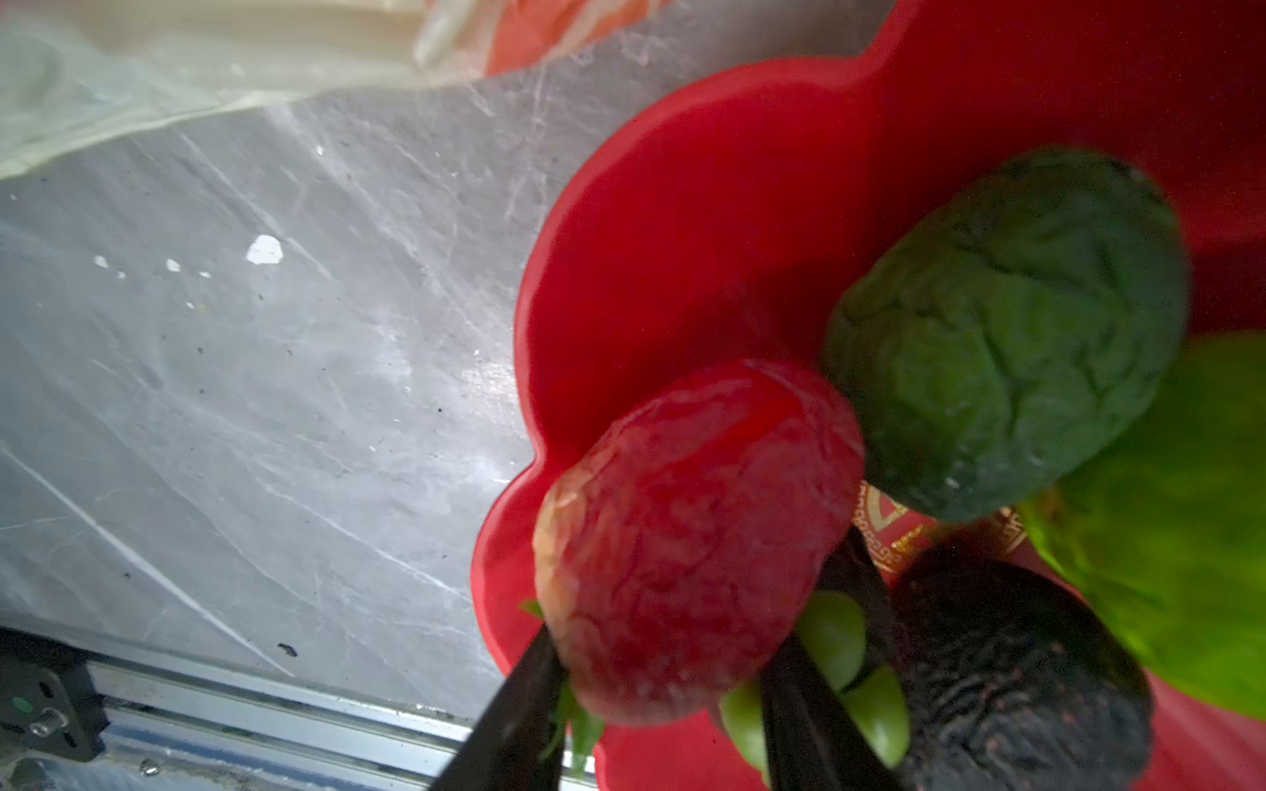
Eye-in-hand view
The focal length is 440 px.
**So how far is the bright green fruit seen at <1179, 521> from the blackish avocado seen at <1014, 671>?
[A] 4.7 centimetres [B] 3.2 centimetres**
A

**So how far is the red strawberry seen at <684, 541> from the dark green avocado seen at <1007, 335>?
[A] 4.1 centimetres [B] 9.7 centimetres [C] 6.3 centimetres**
C

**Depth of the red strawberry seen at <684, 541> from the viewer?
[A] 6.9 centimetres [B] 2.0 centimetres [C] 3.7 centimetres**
A

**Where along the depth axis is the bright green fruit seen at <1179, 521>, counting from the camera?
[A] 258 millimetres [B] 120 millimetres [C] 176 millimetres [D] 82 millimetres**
D

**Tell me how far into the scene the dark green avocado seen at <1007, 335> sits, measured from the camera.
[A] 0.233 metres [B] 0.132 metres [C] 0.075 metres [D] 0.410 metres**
C

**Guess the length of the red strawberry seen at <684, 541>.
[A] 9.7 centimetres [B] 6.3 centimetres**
B

